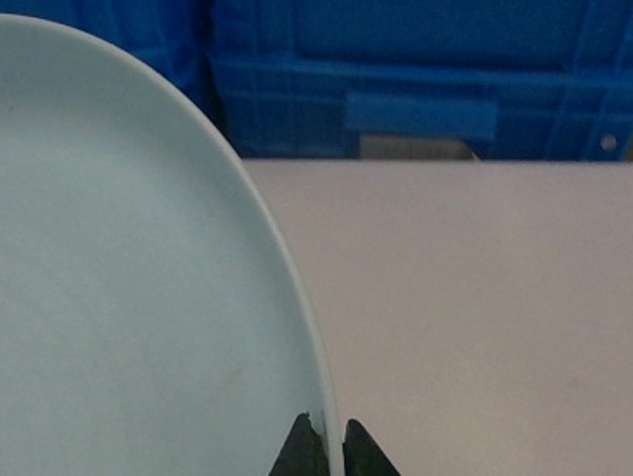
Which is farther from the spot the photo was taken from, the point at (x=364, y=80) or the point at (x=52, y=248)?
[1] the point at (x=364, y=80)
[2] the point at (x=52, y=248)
1
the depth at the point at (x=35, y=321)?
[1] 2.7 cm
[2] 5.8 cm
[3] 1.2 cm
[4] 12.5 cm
4
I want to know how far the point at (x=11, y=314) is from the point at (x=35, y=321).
0.6 cm
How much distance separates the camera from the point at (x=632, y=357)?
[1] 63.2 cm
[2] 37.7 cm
2
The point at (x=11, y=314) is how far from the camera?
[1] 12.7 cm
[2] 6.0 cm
1
